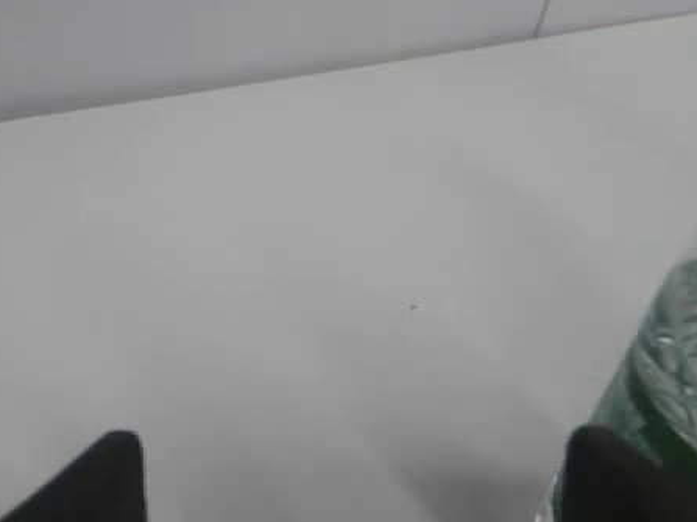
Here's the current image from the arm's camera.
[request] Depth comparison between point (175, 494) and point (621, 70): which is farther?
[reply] point (621, 70)
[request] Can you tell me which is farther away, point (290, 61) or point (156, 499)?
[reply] point (290, 61)
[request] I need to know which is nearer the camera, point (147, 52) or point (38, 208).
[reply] point (38, 208)
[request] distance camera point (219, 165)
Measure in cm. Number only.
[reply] 34.9
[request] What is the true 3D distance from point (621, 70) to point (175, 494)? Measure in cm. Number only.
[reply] 45.2
